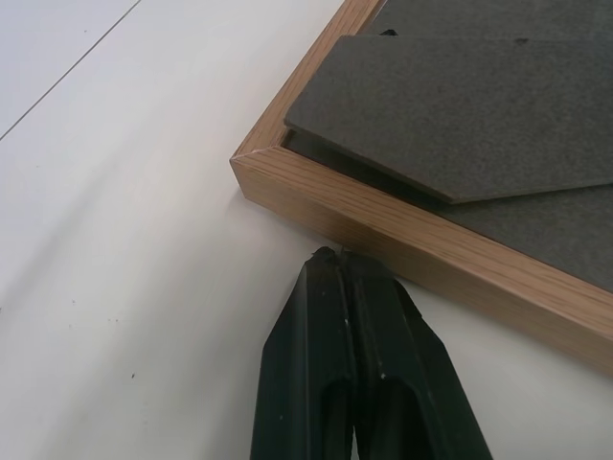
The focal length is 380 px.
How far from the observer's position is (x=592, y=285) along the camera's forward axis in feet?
0.24

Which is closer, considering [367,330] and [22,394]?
[367,330]

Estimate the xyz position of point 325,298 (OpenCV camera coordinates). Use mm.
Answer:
(3, 12, 67)

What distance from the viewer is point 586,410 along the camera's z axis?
87 millimetres

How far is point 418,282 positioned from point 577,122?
5.0 cm

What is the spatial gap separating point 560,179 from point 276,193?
6.3 centimetres

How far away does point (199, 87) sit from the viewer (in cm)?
13.9

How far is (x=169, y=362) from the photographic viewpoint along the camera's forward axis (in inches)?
3.84

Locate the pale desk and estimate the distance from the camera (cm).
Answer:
(116, 288), 10.7 cm

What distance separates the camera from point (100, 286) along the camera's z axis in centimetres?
10.8

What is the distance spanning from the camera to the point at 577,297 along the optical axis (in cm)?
7.1

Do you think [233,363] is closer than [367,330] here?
No

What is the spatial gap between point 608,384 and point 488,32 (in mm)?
99

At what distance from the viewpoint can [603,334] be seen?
0.224 feet

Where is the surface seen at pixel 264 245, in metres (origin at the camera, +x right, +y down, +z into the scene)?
(-0.012, 0.004, 0.109)

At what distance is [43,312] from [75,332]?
0.49 inches

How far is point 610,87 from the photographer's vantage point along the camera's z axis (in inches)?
3.39
